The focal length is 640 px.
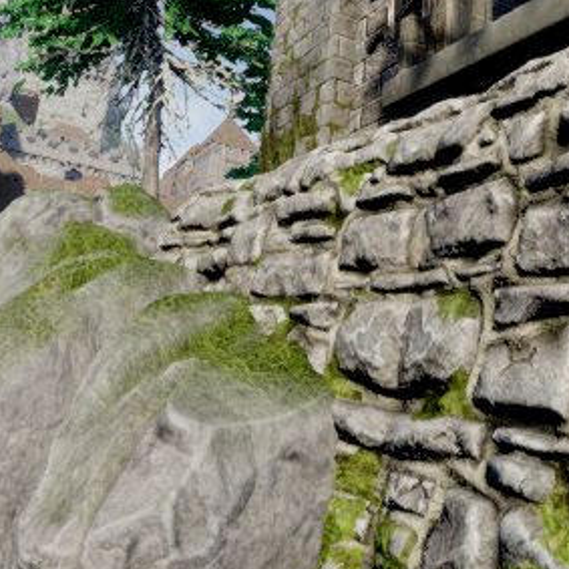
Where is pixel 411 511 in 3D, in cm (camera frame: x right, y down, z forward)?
(48, 86, 270)

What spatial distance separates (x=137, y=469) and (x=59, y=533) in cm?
39

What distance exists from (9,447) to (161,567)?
1.41m

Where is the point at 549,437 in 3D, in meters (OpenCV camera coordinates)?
(0.84, 0.47, 2.24)

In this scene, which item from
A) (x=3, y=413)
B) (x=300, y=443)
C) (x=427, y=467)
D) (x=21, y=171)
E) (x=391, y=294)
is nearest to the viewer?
(x=427, y=467)

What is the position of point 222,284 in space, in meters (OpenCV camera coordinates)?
(-0.48, -0.03, 4.82)

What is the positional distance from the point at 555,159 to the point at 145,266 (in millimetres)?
3001

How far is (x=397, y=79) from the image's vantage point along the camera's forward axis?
4.15 m

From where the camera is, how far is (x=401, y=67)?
4.16m

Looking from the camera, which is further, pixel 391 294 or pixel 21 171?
pixel 21 171

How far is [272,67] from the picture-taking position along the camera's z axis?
6215mm

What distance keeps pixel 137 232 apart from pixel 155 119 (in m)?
3.55

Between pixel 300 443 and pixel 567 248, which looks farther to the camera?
pixel 300 443

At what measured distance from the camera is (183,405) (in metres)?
2.90

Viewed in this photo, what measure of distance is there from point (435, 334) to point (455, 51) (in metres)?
1.82

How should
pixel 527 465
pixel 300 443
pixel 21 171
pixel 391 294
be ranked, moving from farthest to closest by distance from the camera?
pixel 21 171
pixel 391 294
pixel 300 443
pixel 527 465

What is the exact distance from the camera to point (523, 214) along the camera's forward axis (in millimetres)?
2586

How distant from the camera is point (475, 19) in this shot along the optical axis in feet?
14.5

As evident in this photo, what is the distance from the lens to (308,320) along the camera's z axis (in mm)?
3756

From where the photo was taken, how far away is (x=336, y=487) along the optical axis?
10.4 feet

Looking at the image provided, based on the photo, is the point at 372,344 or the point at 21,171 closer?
the point at 372,344

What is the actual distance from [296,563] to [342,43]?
362 centimetres

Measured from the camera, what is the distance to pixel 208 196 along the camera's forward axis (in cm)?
557
